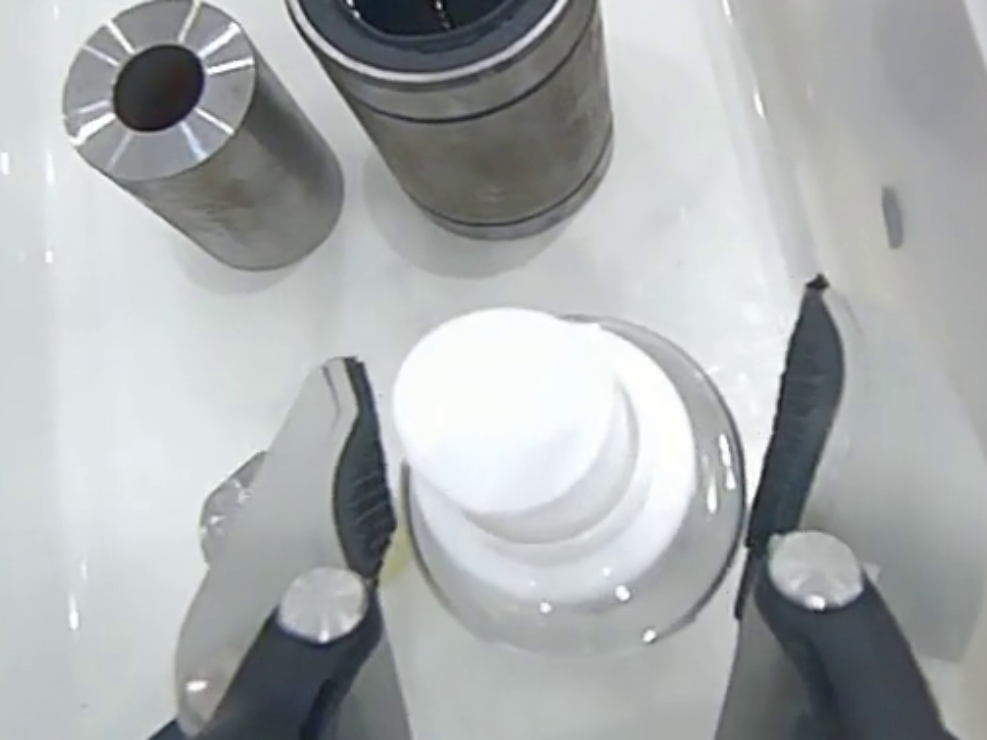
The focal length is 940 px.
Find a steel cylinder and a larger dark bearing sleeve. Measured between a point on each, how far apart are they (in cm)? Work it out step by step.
Steel cylinder: at (212, 149), depth ≈ 16.9 cm
Larger dark bearing sleeve: at (472, 57), depth ≈ 14.6 cm
Offset across the image ≈ 5.1 cm
Depth offset = 16.9 − 14.6 = 2.3 cm
Straight-line distance = √(offset across the image² + depth offset²) = √(5.1² + 2.3²) = 5.6 cm
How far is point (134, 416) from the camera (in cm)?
21.2
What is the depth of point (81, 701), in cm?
19.9
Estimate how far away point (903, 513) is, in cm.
9.9
